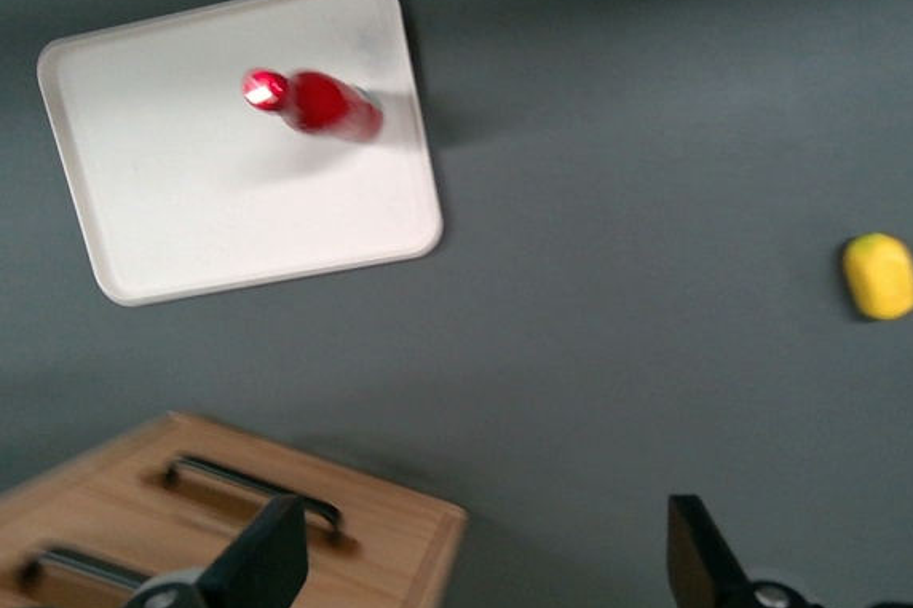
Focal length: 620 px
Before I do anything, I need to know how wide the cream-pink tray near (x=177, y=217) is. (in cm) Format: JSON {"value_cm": 26.9}
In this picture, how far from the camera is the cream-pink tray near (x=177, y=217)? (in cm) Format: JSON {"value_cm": 62.8}
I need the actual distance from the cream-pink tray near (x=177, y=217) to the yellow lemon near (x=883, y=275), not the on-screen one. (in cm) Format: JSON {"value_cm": 68.1}
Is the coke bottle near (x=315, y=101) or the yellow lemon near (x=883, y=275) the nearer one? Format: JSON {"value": "coke bottle"}
